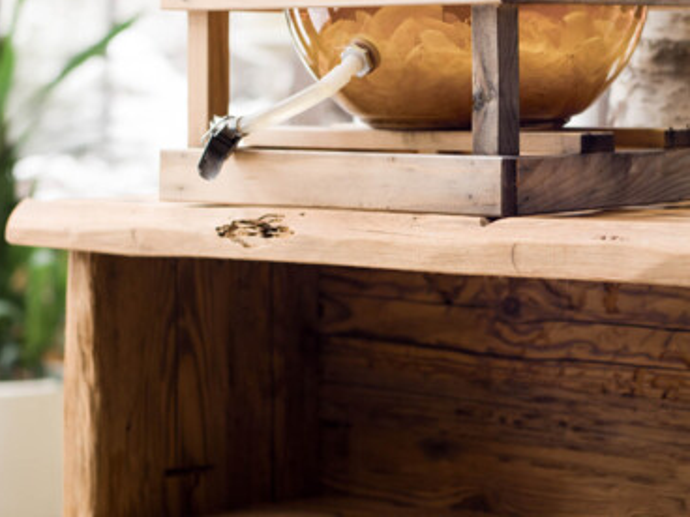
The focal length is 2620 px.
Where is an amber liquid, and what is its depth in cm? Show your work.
Position in the image: (447, 62)
Edges: (304, 59), (627, 59)
Apparent span = 627 − 304 = 323 px
Actual span ≈ 32.9 cm
Depth = focal length × actual span / apparent span = 2620 × 32.9 / 323 = 266.9 cm
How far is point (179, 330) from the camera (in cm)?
298.4
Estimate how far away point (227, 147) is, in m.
2.653
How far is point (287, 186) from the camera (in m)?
2.664
